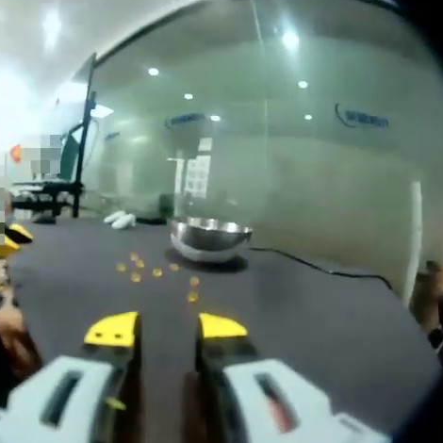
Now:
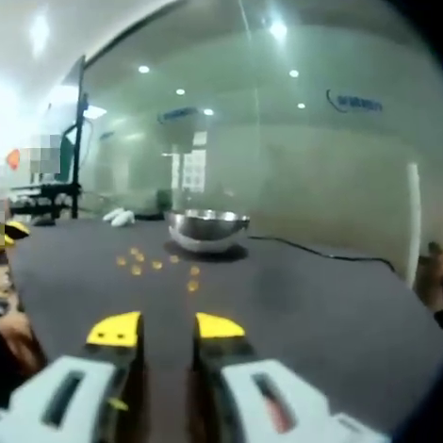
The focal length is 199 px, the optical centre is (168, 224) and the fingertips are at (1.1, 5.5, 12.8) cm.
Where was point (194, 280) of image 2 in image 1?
[194, 291]
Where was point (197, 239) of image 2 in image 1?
[198, 249]
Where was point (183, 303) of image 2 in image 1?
[183, 312]
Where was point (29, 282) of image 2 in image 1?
[27, 278]
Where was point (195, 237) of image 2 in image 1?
[197, 247]
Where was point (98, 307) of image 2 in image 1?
[97, 309]
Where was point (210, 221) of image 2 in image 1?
[212, 231]
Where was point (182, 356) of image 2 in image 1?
[181, 361]
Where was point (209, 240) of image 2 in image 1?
[211, 251]
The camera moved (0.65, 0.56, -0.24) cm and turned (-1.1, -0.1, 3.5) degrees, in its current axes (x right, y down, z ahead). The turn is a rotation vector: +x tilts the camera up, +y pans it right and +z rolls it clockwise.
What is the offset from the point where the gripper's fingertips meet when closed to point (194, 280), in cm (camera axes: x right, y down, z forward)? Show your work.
Match in image 1: (194, 291)
Lens distortion: small
Without the rotation = (194, 291) rotated by (1.1, 0.1, -3.5) degrees = (198, 285)
Parallax in y = 285 - 280 = 5 px, too small to triangulate
Depth ≈ 30.8 cm
Right of the camera ≈ 4.3 cm
Down from the camera ≈ 9.0 cm
From the fingertips = (right, down, depth) - fingertips = (4.3, 9.0, 30.8) - (1.1, 5.5, 12.8) = (3.2, 3.5, 18.0) cm
Between the fingers? no
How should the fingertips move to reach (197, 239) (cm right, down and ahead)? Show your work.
Match in image 1: (198, 249)
Lens distortion: small
Without the rotation = (198, 249) rotated by (1.1, 0.1, -3.5) degrees = (200, 243)
Parallax in y = 243 - 239 = 4 px, too small to triangulate
Depth ≈ 38.6 cm
Right of the camera ≈ 5.7 cm
Down from the camera ≈ 3.1 cm
From the fingertips = (right, down, depth) - fingertips = (5.7, 3.1, 38.6) - (1.1, 5.5, 12.8) = (4.6, -2.4, 25.8) cm
Between the fingers? no
